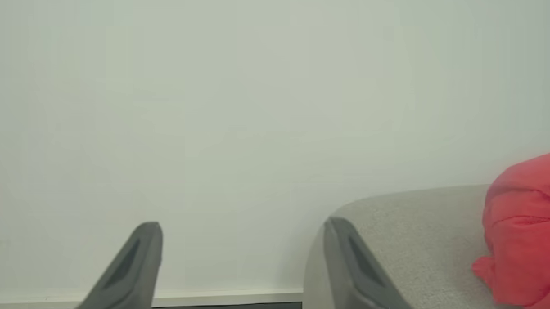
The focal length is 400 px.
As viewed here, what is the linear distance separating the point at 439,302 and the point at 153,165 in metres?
0.487

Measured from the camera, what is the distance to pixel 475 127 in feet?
2.216

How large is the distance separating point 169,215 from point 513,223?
545 mm

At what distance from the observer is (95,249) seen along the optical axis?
2.371ft

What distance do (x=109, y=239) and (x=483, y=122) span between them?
665 millimetres

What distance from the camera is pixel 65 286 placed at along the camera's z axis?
2.459 ft

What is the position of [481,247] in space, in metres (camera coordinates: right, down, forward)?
(0.193, 0.088, 0.392)

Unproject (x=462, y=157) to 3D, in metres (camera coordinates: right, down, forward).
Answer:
(0.302, 0.007, 0.694)

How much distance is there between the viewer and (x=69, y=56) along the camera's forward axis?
0.598 m

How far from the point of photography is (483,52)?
0.631 meters

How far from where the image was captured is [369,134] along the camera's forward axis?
670 millimetres

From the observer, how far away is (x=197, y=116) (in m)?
0.643

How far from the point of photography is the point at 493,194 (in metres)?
0.344

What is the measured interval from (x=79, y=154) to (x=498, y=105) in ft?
2.198

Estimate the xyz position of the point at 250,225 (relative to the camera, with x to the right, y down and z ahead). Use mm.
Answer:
(-47, 128, 722)

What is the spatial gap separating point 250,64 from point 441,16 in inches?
10.84

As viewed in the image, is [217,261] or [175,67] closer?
[175,67]

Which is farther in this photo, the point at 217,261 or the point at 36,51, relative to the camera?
the point at 217,261

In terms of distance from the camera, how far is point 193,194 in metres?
0.692

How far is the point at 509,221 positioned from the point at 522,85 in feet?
1.430
